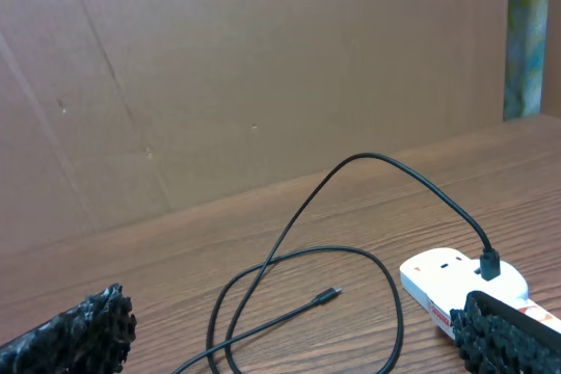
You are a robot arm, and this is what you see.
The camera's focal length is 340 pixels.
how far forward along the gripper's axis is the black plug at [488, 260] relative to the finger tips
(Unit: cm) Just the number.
14.1
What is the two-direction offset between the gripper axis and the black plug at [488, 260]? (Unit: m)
right: 0.145 and down: 0.089
